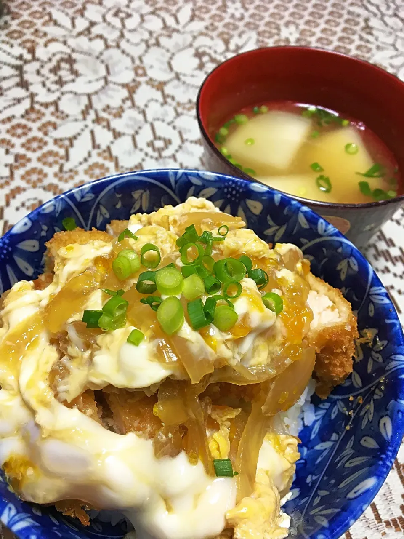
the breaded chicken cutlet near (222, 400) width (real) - 0.12 m
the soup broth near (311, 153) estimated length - 0.10 m
